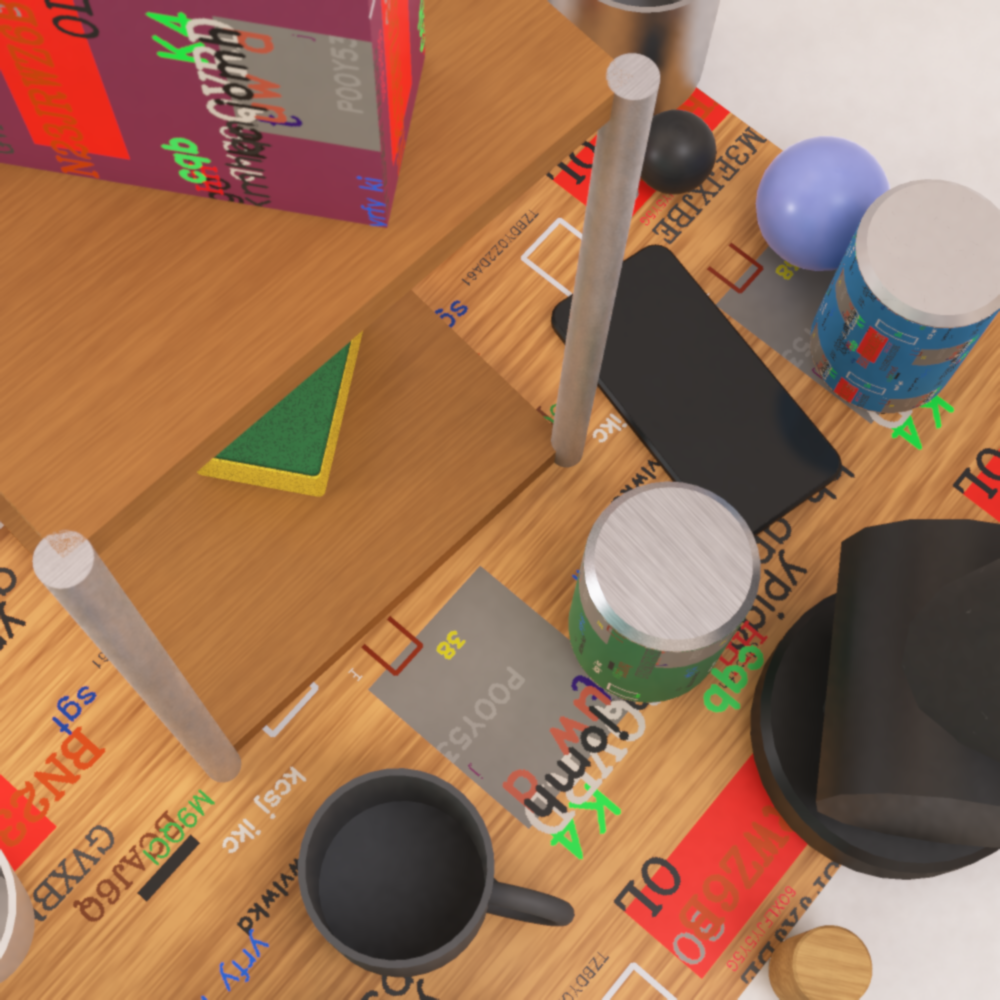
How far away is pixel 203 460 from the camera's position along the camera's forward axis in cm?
47.6

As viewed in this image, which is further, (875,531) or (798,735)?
(798,735)

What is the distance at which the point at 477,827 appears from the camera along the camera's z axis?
2.268 feet

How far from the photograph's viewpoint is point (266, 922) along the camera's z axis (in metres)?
0.742

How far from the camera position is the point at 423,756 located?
76.8 cm

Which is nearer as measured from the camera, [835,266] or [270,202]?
[270,202]

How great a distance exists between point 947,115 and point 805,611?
0.291m

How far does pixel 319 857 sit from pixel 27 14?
0.424m

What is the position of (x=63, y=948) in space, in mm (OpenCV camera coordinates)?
(-194, 200, 736)

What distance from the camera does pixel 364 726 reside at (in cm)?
77.2

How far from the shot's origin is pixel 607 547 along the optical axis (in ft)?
2.255

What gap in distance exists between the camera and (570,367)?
70.4 centimetres

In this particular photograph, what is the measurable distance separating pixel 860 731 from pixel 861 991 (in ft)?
0.390

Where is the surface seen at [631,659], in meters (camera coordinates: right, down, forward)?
(0.056, 0.068, 0.705)

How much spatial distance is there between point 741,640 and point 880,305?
172mm

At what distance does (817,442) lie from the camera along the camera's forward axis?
2.672 feet

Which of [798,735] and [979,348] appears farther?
[979,348]
